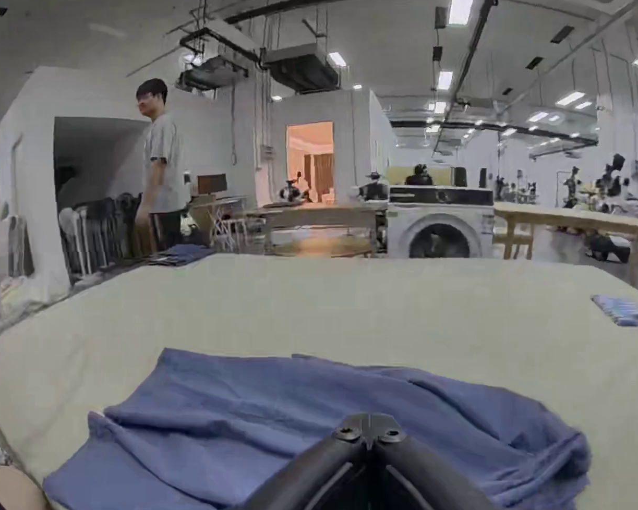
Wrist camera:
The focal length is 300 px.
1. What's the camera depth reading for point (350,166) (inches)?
around 249.6 in
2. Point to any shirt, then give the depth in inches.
(273,414), 13.2 in
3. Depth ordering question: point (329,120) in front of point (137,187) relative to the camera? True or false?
false
